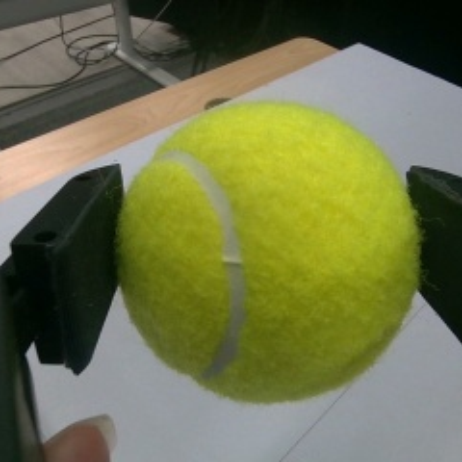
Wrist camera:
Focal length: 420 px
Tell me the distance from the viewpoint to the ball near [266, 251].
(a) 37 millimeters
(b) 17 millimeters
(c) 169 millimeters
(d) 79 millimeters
d
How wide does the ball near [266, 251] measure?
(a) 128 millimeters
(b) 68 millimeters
b
